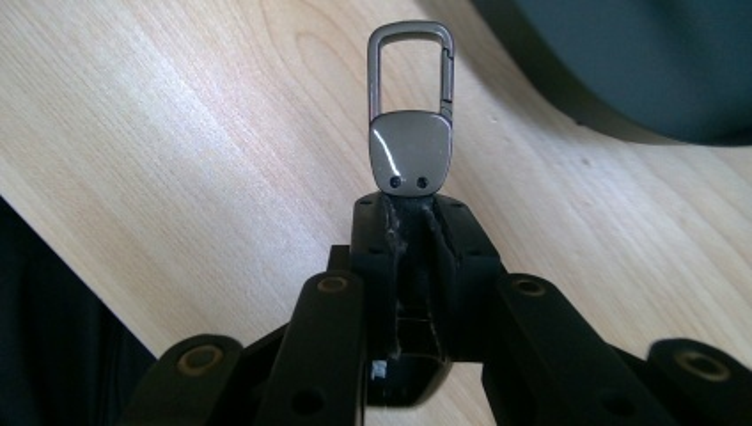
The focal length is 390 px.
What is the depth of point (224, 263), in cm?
16.1
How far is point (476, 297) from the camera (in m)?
0.074
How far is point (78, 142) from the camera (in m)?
0.154
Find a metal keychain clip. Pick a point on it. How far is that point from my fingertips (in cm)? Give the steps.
Where the fingertips would meet: at (405, 235), depth ≈ 11.2 cm
Metal keychain clip: at (408, 134), depth ≈ 7.6 cm
Ahead = object depth - fingertip depth = 7.6 - 11.2 = -3.6 cm
Right of the fingertips ≈ -0.2 cm
Down from the fingertips ≈ -2.2 cm
Distance = √(ahead² + right² + down²) = √((-3.6)² + (-0.2)² + (-2.2)²) = 4.2 cm
